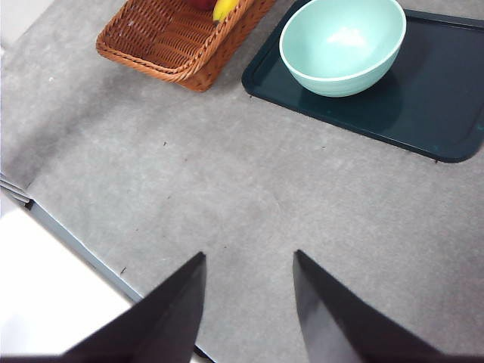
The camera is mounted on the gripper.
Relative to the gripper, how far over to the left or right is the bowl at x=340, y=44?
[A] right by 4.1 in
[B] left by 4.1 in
A
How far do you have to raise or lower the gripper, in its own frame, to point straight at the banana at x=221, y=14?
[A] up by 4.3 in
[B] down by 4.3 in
A
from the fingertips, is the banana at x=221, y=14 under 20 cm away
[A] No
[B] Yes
A
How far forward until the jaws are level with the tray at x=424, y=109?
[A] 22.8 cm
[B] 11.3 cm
A
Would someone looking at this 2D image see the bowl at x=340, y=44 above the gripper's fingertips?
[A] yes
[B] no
A
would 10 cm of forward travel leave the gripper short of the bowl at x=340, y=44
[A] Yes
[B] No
A
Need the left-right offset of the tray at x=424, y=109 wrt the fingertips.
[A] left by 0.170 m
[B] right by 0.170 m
B
